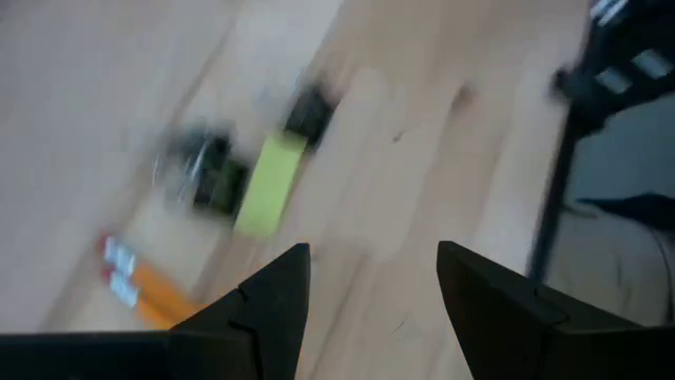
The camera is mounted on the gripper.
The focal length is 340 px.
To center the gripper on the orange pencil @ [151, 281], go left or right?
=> Left.
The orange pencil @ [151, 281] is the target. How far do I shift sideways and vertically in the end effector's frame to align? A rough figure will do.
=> Left by 0.09 m / down by 0.03 m.
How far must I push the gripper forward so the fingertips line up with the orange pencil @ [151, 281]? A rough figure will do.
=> 0.03 m.
